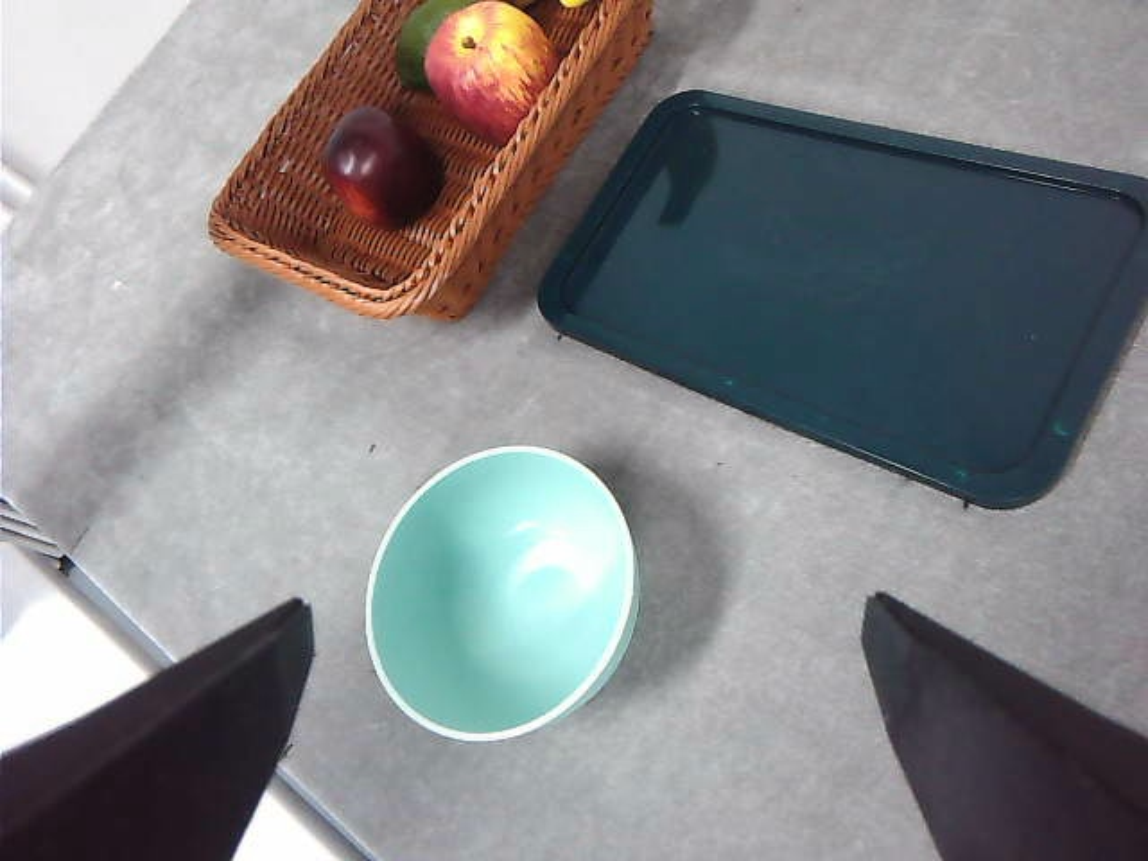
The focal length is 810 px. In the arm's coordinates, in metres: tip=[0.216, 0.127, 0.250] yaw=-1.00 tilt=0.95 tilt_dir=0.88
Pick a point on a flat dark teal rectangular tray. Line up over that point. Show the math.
Flat dark teal rectangular tray: pixel (861, 289)
Going straight down, the gripper lands at: (821, 784)
Offset right in the image ≈ 0.049 m
Offset up in the image ≈ 0.209 m
Image right, in the arm's axes = (cos(yaw), sin(yaw)) = (cos(-1.00), sin(-1.00)) = (0.540, -0.841)
Image up, in the arm's axes = (-sin(yaw), cos(yaw)) = (0.841, 0.540)
Move = offset right × image right + offset up × image up = 0.049 × (0.540, -0.841) + 0.209 × (0.841, 0.540) = (0.202, 0.072) m
Goal = tip + move = (0.216, 0.127) + (0.202, 0.072) = (0.418, 0.199) m
Length of the move = √(0.202² + 0.072²) = 0.214 m
Lined up already (within 0.02 m)? 0.214 ≥ 0.02, so no
